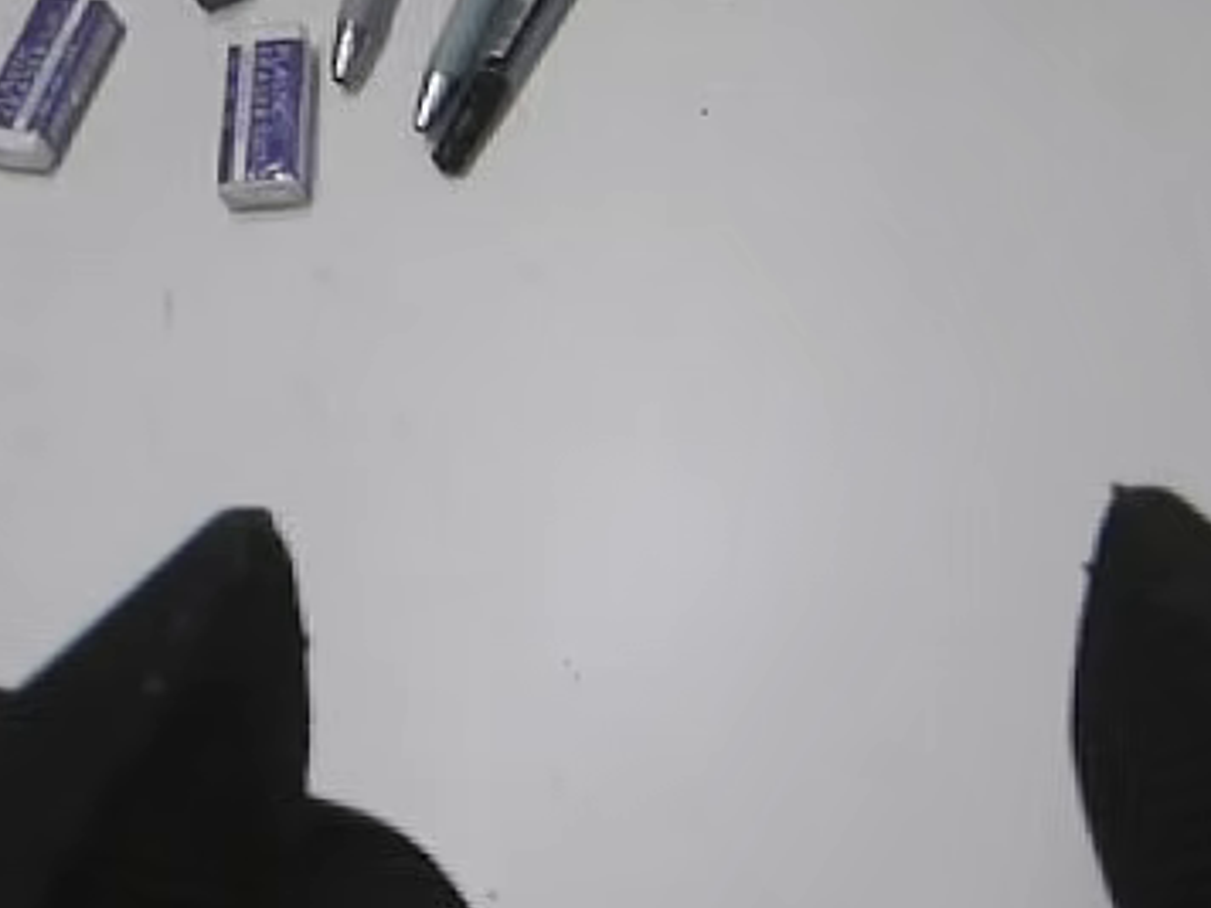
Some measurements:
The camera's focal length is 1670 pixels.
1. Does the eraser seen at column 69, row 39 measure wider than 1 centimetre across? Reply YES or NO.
YES
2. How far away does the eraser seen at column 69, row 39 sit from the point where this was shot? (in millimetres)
The eraser seen at column 69, row 39 sits about 435 millimetres away.
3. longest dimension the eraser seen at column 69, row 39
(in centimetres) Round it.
close to 5 centimetres
